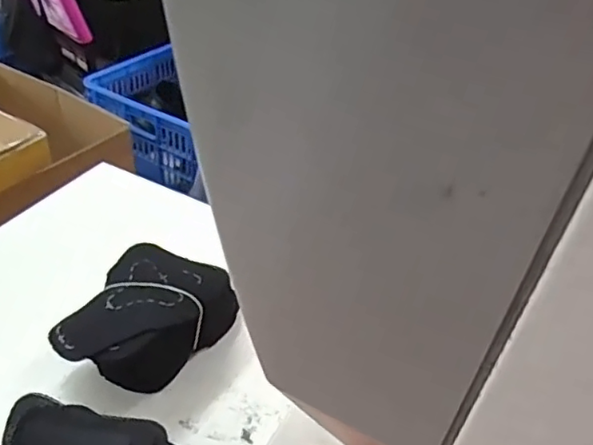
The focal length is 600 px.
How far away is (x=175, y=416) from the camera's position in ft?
1.552

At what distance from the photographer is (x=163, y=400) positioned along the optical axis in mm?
486

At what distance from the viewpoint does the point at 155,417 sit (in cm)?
46.5

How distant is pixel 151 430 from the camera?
396 millimetres

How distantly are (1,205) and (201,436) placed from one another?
1.762ft

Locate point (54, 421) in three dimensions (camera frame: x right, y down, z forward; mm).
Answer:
(-167, 137, 385)

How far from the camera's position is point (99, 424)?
39.0cm

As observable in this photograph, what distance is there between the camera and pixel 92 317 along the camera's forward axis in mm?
480

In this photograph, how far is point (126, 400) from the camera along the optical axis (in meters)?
0.479

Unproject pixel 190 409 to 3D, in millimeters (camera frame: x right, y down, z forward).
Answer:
(-90, 158, 485)

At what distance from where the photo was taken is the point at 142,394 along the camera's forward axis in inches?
19.18

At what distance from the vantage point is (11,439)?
1.203ft

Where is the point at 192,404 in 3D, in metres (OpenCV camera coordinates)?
(-0.089, 0.155, 0.489)
